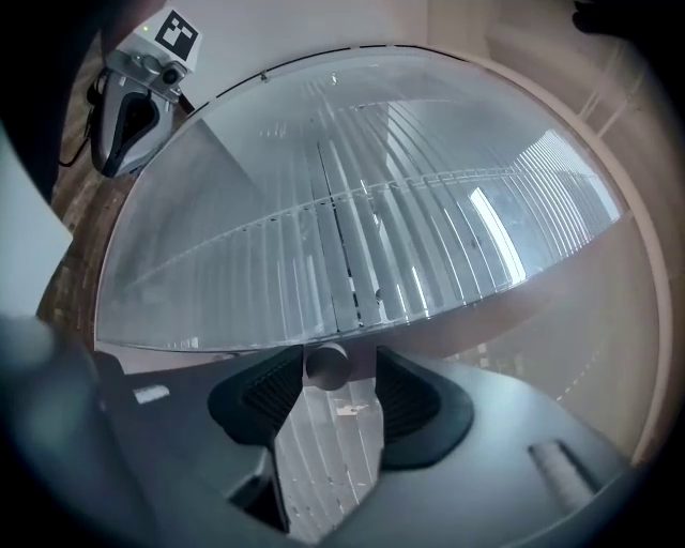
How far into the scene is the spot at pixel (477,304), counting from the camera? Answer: Maybe 9.9 centimetres.
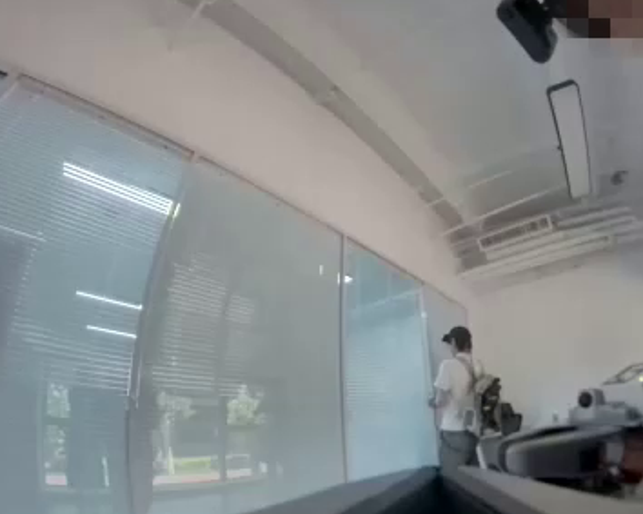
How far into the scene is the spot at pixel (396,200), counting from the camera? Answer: Maybe 263.0 centimetres.
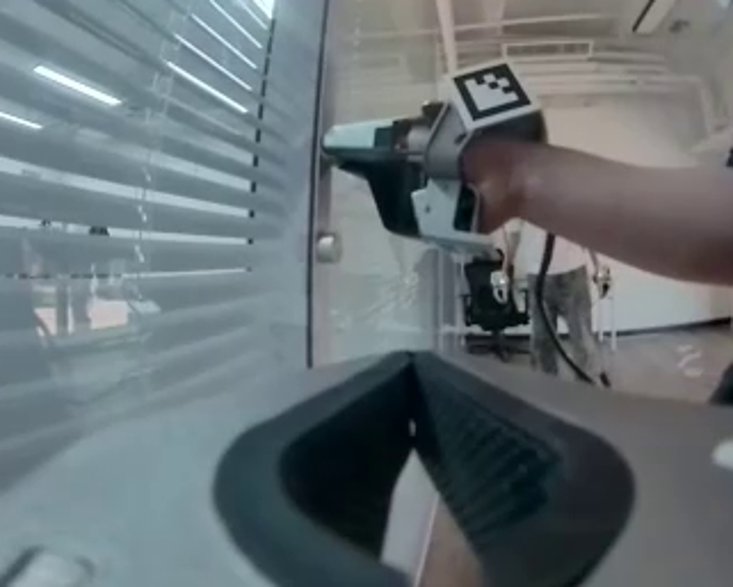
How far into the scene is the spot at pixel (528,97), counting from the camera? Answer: Maybe 22.2 centimetres.
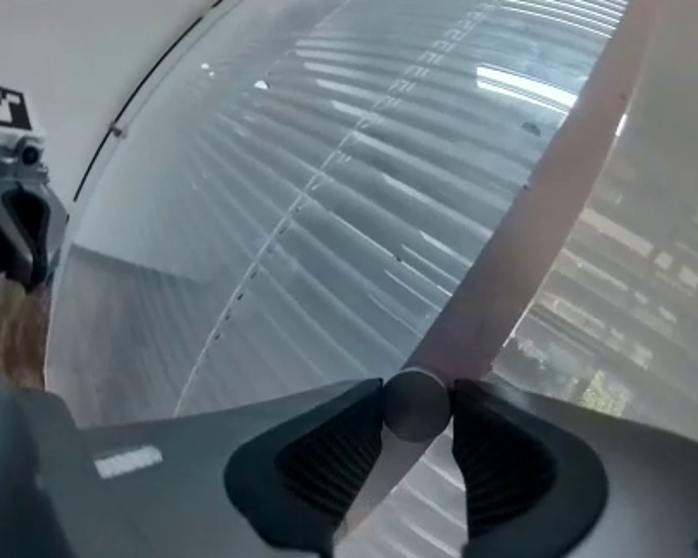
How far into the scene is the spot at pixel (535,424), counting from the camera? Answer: Maybe 5.5 centimetres.
